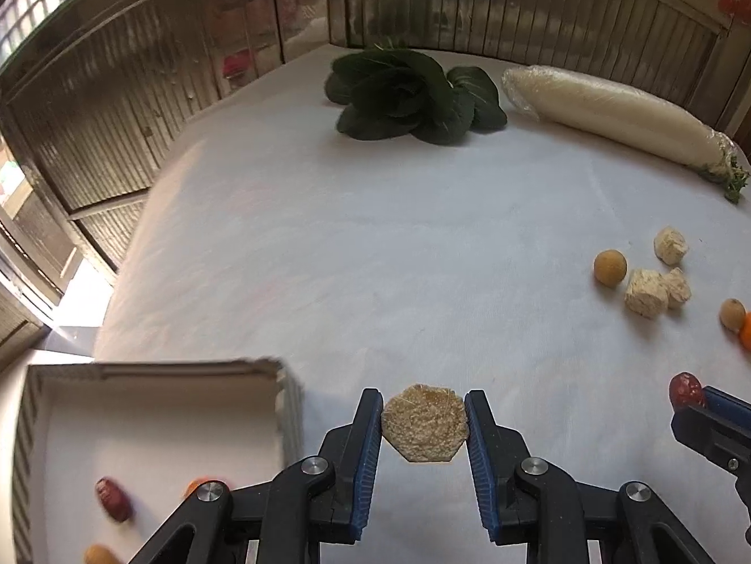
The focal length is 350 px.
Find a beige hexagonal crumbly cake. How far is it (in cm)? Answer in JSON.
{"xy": [425, 423], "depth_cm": 10.6}
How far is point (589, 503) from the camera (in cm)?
6.7
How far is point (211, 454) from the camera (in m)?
0.148
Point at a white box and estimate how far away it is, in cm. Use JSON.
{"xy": [160, 431], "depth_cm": 14.9}
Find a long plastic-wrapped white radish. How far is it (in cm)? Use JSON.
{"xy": [614, 113], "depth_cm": 27.3}
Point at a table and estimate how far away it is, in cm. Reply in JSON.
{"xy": [370, 266], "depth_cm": 21.1}
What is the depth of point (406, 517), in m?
0.143
